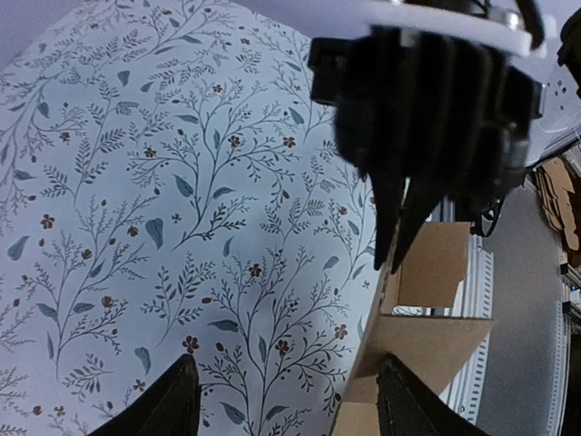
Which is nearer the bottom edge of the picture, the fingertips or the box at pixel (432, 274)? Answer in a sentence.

The fingertips are nearer the bottom of the picture than the box at pixel (432, 274).

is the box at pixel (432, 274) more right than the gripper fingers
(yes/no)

yes

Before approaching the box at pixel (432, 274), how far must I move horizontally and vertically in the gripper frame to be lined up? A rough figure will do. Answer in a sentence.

The in-plane displacement from the gripper axis to the box at pixel (432, 274) amounts to 128 millimeters right and 69 millimeters down.

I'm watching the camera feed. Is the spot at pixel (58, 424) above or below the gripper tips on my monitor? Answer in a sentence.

The spot at pixel (58, 424) appears below the gripper tips in the picture.

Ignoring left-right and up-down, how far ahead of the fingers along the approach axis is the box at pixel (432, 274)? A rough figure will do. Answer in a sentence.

For the fingertips to be even with the box at pixel (432, 274), the arm must advance 145 millimeters.

